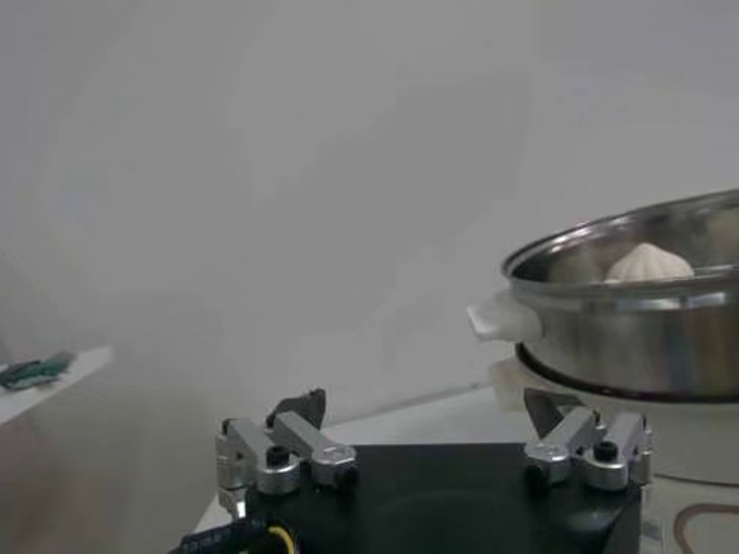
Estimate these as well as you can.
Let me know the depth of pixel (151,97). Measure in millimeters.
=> Around 678mm.
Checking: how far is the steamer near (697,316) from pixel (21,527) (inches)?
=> Around 39.9in.
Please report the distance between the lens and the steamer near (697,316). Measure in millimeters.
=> Maybe 256mm.
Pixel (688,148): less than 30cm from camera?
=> no
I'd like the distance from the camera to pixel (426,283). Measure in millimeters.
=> Looks like 702mm.
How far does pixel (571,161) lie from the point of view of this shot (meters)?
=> About 0.654m from the camera.
